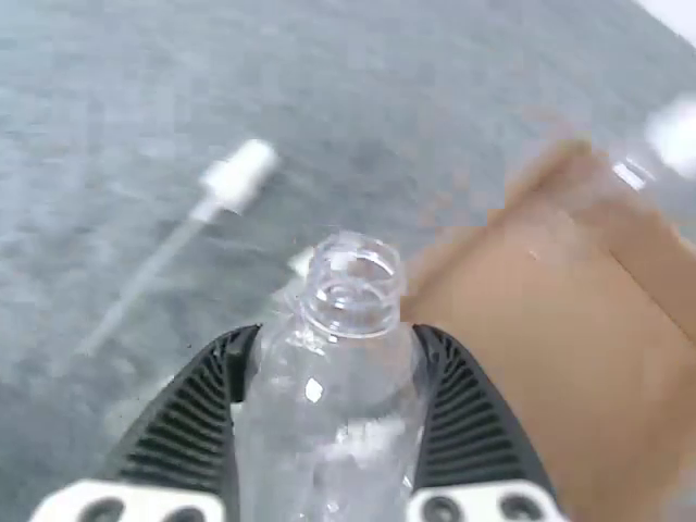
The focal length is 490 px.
**Question:** Am I right that the spot at pixel <380, 170> is closer to the camera than the spot at pixel <106, 270>, or not? Reply YES or NO.
**Answer:** NO

**Question:** For this image, determine the depth of the spot at pixel <121, 94>.
**Answer:** About 343 mm.

**Question:** What is the Euclidean distance between the spot at pixel <23, 318> and the spot at pixel <358, 185>?
**Answer:** They're about 230 mm apart.

